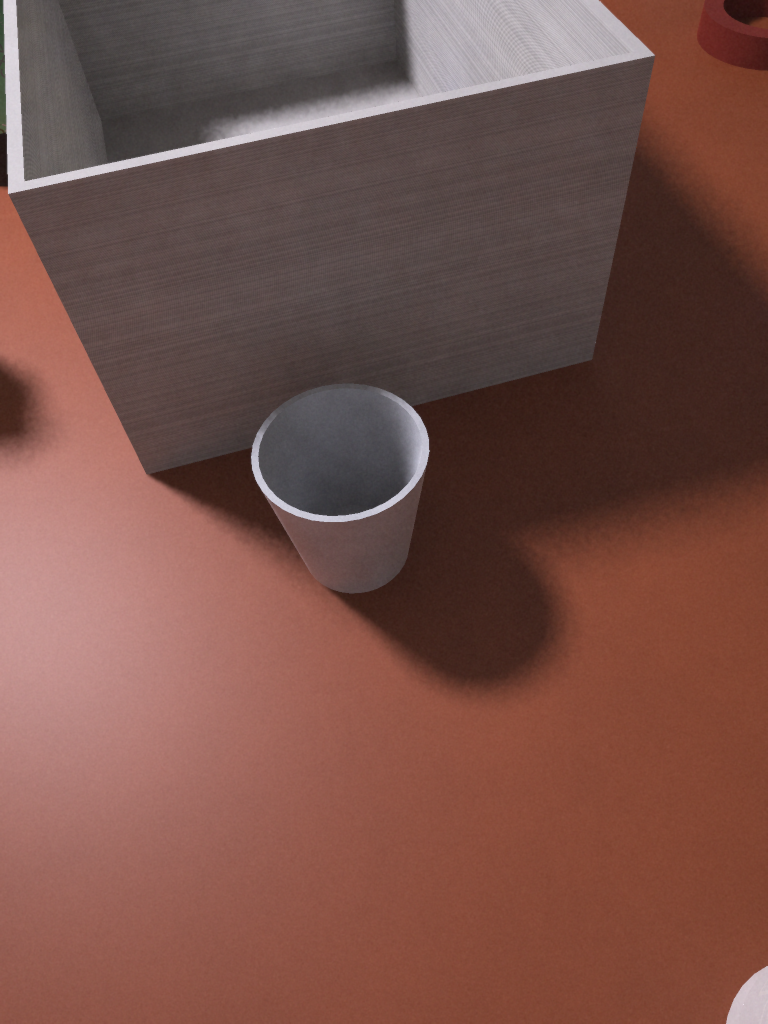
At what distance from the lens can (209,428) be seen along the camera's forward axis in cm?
42.2

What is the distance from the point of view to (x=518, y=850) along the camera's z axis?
1.036 ft

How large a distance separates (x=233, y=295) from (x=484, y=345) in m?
0.141

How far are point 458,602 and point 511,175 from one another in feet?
0.634

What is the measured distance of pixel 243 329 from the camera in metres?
0.378

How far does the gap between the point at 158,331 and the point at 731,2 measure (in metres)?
0.602

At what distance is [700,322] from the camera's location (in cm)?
47.8

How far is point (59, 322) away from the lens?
51.3cm

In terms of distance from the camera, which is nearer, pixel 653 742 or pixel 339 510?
pixel 653 742

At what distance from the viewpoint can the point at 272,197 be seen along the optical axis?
0.329 m

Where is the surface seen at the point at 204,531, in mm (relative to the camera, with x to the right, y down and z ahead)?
(-92, 10, 413)

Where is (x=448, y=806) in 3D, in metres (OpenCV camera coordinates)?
(0.026, 0.120, 0.327)

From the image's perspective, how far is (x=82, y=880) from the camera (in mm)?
319

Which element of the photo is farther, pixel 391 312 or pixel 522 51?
pixel 522 51

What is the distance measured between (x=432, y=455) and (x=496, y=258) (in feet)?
0.348

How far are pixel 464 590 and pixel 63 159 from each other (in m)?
0.295

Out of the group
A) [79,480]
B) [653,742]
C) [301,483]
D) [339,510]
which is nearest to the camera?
[653,742]

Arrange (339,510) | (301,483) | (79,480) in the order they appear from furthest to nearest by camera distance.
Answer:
1. (79,480)
2. (339,510)
3. (301,483)

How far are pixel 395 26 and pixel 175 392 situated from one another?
1.428 ft

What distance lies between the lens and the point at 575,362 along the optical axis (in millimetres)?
464

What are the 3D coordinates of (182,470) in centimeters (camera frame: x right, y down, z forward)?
(-10.9, -2.3, 43.7)

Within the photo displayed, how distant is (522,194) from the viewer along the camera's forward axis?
1.188ft

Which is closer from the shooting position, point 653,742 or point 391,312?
point 653,742
